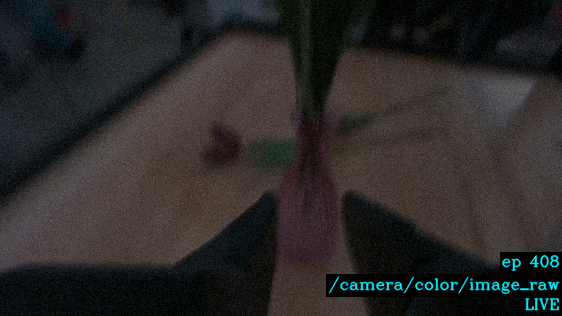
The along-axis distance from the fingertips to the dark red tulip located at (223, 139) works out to 24.8 cm.
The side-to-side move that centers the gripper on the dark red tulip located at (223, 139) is 8.6 cm left.
